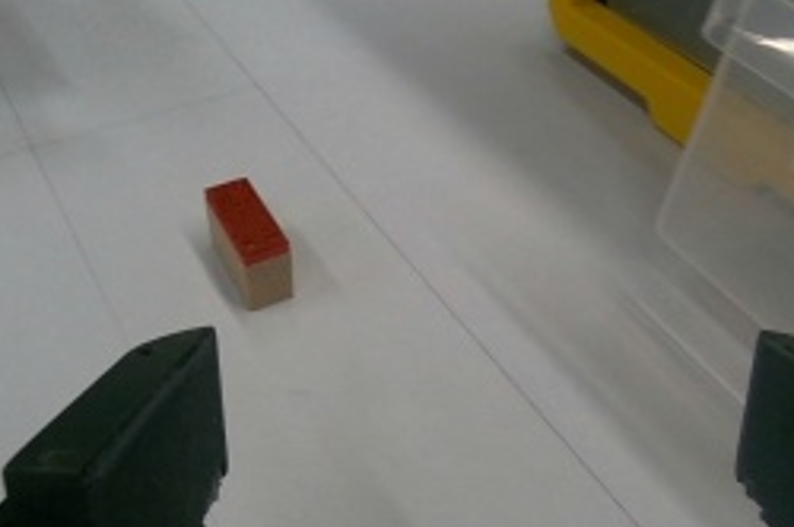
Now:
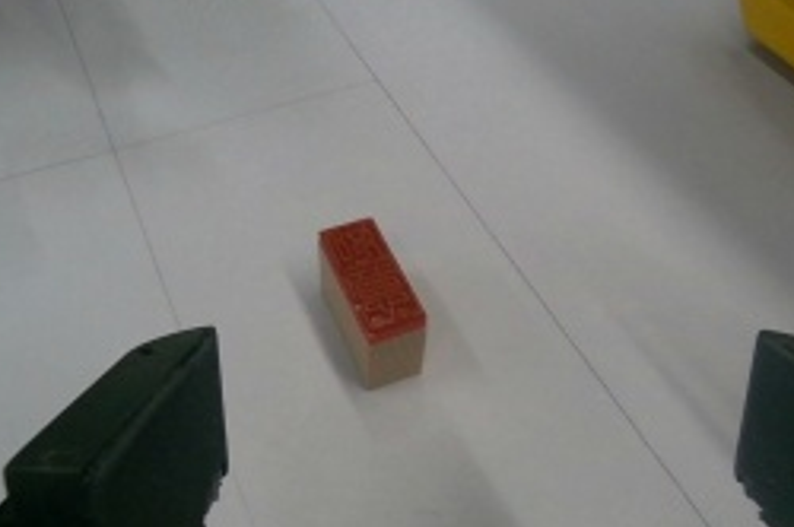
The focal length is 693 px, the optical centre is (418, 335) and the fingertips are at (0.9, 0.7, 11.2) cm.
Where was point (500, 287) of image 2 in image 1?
[357, 231]
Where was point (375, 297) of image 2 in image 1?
[248, 230]
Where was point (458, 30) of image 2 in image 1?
[324, 44]
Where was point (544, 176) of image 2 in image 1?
[394, 150]
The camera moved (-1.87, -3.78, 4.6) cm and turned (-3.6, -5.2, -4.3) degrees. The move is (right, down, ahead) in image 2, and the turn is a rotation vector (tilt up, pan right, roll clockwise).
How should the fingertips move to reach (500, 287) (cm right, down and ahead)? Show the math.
Same point in image 1: (357, 231)
Lens distortion: small
With the camera's turn undone = (357, 231) rotated by (3.6, 5.2, 4.3) degrees = (429, 184)
Parallax in y = 184 - 287 = -103 px
Pixels from centre = 184 - 335 = -151 px
Depth = (focal length · move down - pixels from centre · move ahead) / parallax = (693 · (-3.78) - (-151) · 4.6) / (-103) = (-2619.54 - (-694.6)) / (-103) = -1924.94 / (-103) = 18.7 cm
Right of the camera = (x - centre x) · depth / focal length = (500 - 418) · 18.7 / 693 = 2.2 cm
Down from the camera = (y - centre y) · depth / focal length = (287 - 335) · 18.7 / 693 = -1.3 cm
Offset = (right, down, depth) - fingertips = (2.2, -1.3, 18.7) - (0.9, 0.7, 11.2) = (1.3, -2.0, 7.5) cm
If I closed now, would that point be between the fingertips? no
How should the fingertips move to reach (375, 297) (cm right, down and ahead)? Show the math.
Same point in image 1: (248, 230)
Lens distortion: small
With the camera's turn undone = (248, 230) rotated by (3.6, 5.2, 4.3) degrees = (322, 177)
Parallax in y = 177 - 297 = -120 px
Pixels from centre = 177 - 335 = -158 px
Depth = (focal length · move down - pixels from centre · move ahead) / parallax = (693 · (-3.78) - (-158) · 4.6) / (-120) = (-2619.54 - (-726.8)) / (-120) = -1892.74 / (-120) = 15.8 cm
Right of the camera = (x - centre x) · depth / focal length = (375 - 418) · 15.8 / 693 = -1.0 cm
Down from the camera = (y - centre y) · depth / focal length = (297 - 335) · 15.8 / 693 = -0.9 cm
Offset = (right, down, depth) - fingertips = (-1.0, -0.9, 15.8) - (0.9, 0.7, 11.2) = (-1.9, -1.6, 4.6) cm
If I closed now, would that point be between the fingertips? no
